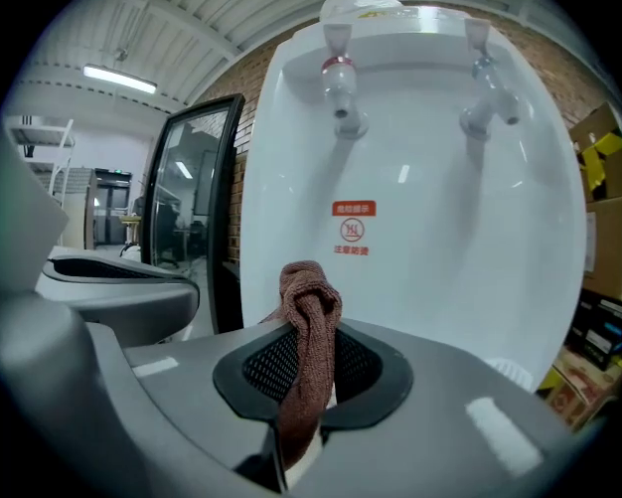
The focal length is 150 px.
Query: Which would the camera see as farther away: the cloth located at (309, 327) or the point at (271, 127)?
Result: The point at (271, 127).
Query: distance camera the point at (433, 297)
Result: Approx. 87 millimetres.
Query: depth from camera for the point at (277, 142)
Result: Approx. 116 millimetres.
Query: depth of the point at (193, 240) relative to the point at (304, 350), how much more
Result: Approx. 329 millimetres.
